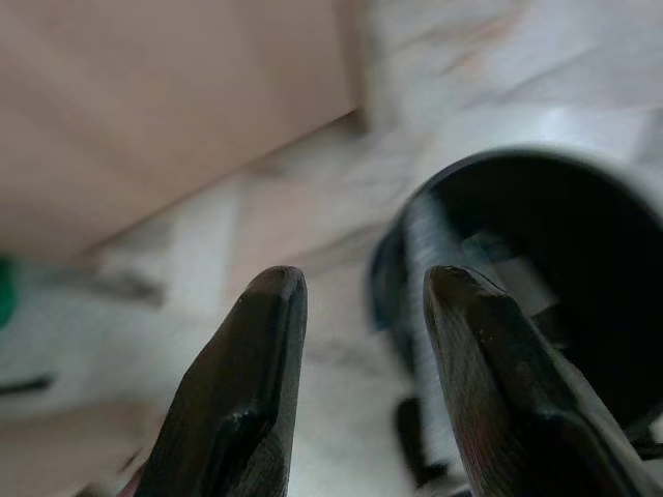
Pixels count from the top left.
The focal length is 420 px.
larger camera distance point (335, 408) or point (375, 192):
Point (375, 192)
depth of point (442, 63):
787 mm
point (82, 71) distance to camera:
385 mm
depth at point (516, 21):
790 mm
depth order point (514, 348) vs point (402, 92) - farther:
Point (402, 92)
